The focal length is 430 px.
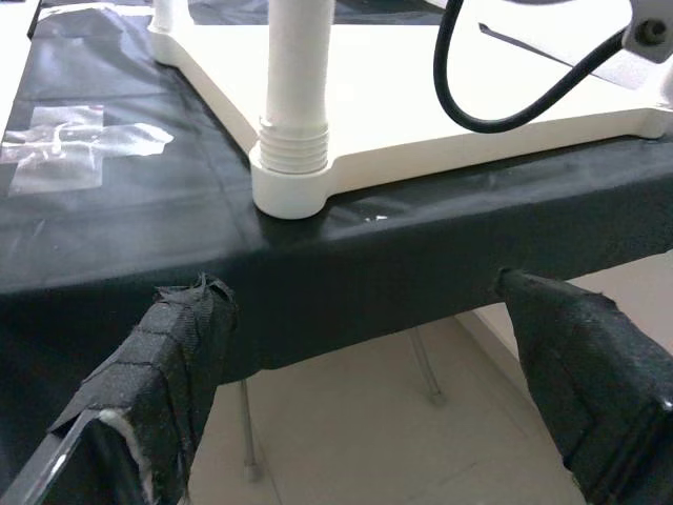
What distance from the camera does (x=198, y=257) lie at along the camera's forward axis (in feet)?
0.874

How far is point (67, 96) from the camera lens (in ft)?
1.281

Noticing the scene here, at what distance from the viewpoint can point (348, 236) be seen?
1.020ft

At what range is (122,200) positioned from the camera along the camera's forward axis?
0.959 feet

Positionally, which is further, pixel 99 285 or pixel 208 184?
pixel 208 184

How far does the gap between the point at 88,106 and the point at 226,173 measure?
163 millimetres

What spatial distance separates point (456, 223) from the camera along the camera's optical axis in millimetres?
354

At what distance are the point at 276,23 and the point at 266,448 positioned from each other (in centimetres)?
83.2

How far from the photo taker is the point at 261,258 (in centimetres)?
28.3

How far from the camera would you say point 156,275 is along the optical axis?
0.840ft

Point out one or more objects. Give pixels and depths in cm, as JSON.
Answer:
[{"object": "threaded leg joint", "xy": [289, 157], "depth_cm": 27.5}]

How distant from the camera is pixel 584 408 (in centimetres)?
7.1

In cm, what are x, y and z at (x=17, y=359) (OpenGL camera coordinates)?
(-18.4, -5.9, -23.7)

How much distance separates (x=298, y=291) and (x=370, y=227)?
0.238ft

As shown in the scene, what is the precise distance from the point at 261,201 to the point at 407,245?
12.1 centimetres

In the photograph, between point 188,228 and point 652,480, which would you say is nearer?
point 652,480

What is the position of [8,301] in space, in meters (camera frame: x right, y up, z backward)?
(-0.177, -0.025, -0.224)
